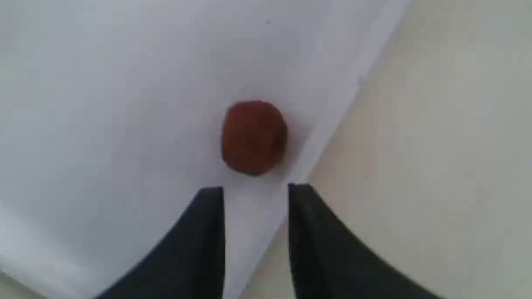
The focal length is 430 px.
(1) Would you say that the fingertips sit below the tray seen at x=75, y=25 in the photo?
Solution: yes
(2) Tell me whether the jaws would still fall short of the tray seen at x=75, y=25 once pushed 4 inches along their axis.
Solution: no
